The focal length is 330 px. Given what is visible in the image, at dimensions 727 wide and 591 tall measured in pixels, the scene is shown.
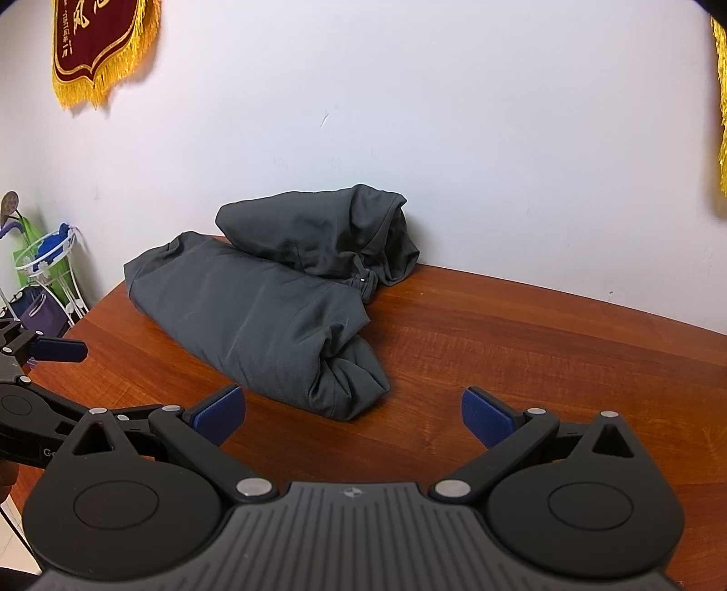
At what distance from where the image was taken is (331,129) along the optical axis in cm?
52.2

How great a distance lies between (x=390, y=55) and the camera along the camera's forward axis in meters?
0.410

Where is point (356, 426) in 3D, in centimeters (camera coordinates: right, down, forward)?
(0.2, 13.1, 37.2)

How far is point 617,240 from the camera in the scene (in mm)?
429

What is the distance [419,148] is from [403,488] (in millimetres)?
524

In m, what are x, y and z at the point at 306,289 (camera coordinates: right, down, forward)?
(-0.065, -0.029, 0.461)

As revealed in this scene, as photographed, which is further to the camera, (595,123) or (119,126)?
(119,126)

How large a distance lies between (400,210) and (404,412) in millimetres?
306

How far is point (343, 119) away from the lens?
0.504 meters

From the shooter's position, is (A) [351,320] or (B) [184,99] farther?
(B) [184,99]

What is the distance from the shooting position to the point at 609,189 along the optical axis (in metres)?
0.391

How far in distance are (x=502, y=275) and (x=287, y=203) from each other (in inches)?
14.92

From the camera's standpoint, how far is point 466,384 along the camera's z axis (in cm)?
39.7

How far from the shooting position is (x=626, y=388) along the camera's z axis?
354mm

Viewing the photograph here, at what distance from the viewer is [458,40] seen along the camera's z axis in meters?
0.359

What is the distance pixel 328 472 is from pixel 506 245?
0.439m

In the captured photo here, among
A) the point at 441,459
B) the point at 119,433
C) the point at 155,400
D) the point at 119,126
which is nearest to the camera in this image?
the point at 119,433

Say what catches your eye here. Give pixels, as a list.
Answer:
- fringed red pennant (95, 46)
